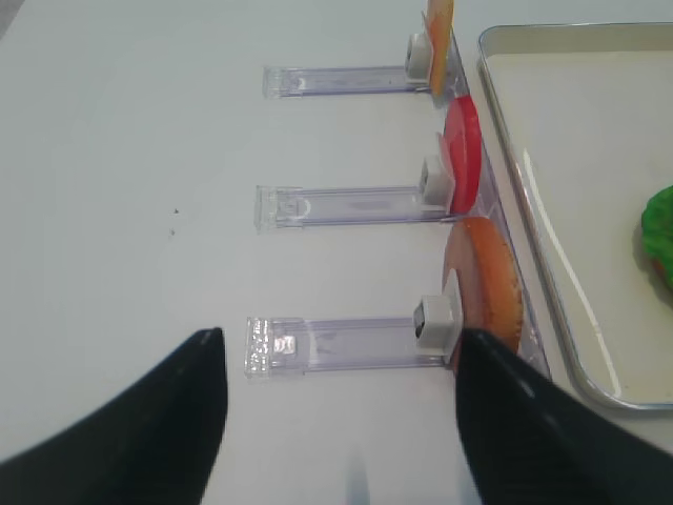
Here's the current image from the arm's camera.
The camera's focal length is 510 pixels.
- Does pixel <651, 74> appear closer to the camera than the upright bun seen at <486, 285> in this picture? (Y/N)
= N
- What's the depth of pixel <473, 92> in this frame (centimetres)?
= 48.0
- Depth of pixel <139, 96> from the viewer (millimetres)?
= 503
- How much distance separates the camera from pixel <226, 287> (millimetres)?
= 374
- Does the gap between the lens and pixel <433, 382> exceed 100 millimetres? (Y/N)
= Y
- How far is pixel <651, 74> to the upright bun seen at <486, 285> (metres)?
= 0.349
